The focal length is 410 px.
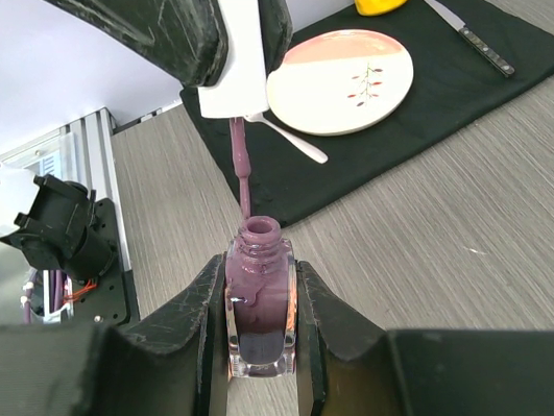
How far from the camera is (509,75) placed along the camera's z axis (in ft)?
1.691

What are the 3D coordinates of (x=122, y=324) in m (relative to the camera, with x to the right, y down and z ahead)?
(-0.182, 0.138, 0.474)

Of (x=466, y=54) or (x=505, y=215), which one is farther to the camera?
(x=466, y=54)

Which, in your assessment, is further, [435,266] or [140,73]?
[140,73]

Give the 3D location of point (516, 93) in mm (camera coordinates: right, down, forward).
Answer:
(297, -142, 509)

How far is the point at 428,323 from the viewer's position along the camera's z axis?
399 mm

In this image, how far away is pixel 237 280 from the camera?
0.369 ft

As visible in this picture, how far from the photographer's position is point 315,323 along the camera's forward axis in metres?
0.087

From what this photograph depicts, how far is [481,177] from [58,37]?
2.018 feet

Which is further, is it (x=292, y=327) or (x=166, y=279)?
(x=166, y=279)

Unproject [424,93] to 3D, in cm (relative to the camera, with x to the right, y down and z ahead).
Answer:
(19.4, -15.1, 54.4)

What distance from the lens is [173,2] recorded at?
0.081m

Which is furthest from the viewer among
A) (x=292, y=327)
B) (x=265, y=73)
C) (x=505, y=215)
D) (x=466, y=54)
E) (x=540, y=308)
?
(x=466, y=54)

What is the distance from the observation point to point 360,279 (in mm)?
440

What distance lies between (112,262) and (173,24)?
0.487 meters

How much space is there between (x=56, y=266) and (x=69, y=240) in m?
0.039

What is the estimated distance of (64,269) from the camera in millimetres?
473

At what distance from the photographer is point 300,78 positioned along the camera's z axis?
24.07 inches

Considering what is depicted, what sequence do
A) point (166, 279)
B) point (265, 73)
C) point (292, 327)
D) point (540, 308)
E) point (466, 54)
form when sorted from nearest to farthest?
point (265, 73) < point (292, 327) < point (540, 308) < point (166, 279) < point (466, 54)

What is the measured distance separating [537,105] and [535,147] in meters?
0.066

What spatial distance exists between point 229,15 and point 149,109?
0.714m

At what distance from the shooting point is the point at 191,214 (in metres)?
0.546

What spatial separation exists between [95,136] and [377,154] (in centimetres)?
46.4
